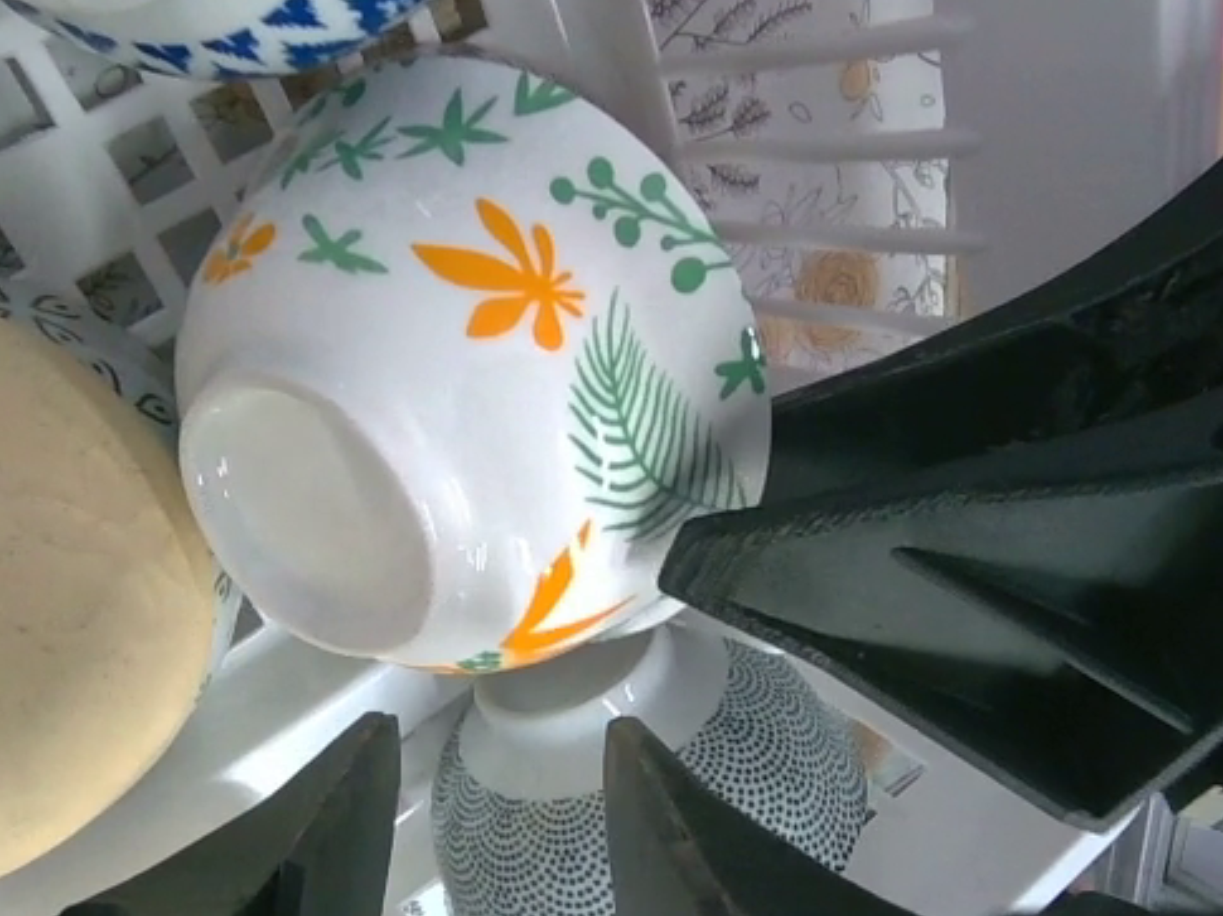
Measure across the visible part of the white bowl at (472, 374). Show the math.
True size: about 10.0 cm
Edges: (271, 617), (651, 156)
Size in pixels = sqrt((651 - 271)^2 + (617 - 156)^2) = 597 px
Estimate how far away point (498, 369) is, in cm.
14.5
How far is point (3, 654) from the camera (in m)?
0.14
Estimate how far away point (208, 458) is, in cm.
16.3
